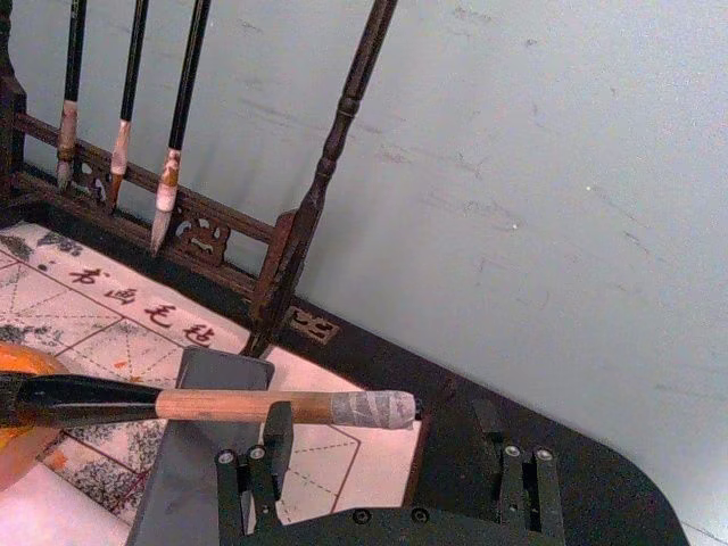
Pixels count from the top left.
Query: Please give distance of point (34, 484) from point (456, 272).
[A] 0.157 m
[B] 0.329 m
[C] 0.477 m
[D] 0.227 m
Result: [B] 0.329 m
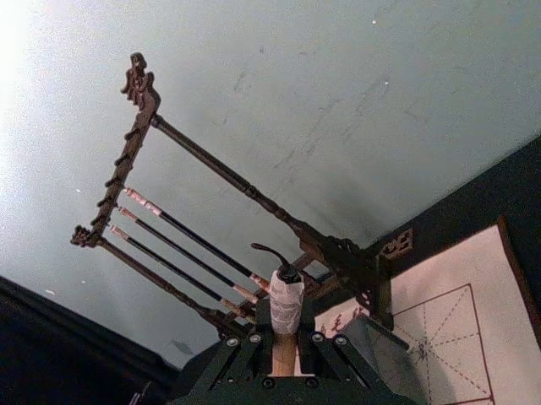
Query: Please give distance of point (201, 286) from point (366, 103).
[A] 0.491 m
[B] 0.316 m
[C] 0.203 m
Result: [B] 0.316 m
